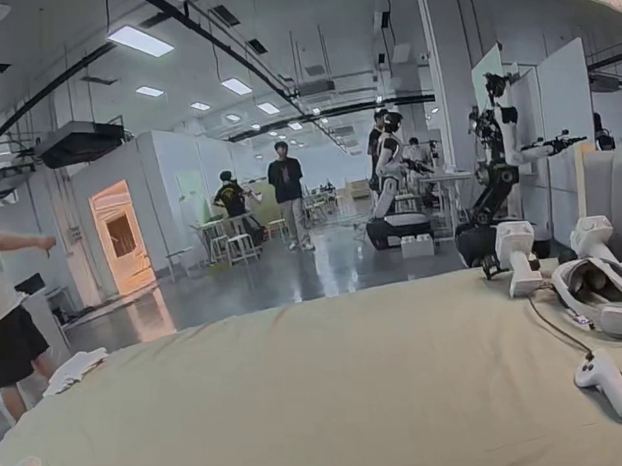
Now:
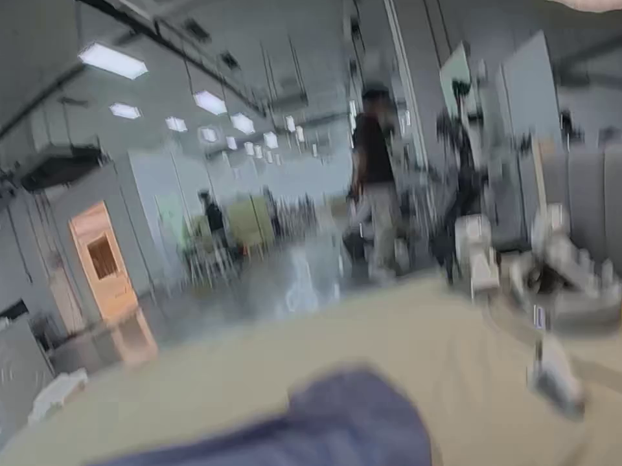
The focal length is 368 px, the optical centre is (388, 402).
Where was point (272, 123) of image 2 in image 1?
[297, 109]
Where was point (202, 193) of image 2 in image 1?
[224, 174]
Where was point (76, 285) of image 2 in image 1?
[93, 261]
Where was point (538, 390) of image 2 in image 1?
[587, 393]
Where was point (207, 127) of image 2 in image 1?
[231, 111]
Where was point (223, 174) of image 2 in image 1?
[246, 157]
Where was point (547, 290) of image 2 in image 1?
[589, 298]
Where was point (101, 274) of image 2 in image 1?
[119, 251]
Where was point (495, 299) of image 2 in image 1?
[538, 299]
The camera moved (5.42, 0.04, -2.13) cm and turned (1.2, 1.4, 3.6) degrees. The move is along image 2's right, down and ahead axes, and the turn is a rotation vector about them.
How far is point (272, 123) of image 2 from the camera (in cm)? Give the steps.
Same point in image 1: (297, 109)
Lens distortion: too large to triangulate
Depth by eye ≈ 558.0 cm
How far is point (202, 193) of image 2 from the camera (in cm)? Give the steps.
Same point in image 1: (224, 174)
Lens distortion: too large to triangulate
Depth by eye ≈ 575.1 cm
